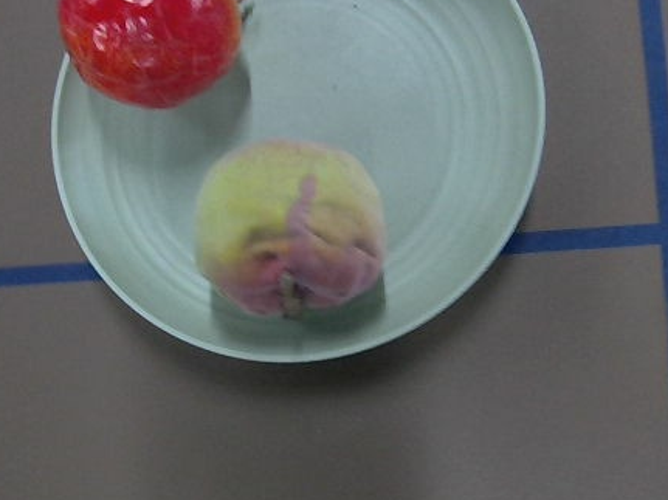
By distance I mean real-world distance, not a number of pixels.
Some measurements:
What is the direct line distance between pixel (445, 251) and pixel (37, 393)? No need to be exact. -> 21 cm
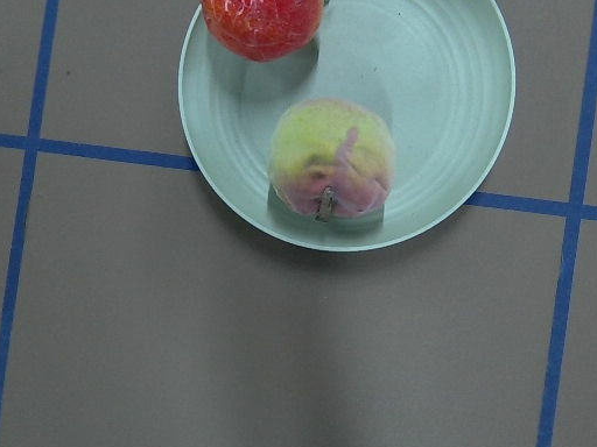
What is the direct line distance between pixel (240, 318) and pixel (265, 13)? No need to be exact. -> 21 cm
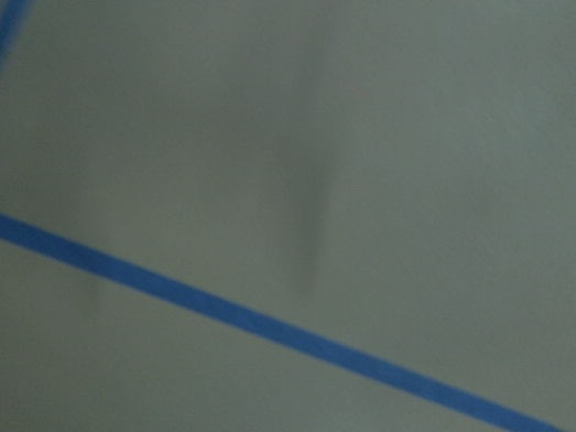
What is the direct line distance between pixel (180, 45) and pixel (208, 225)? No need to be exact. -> 8 cm
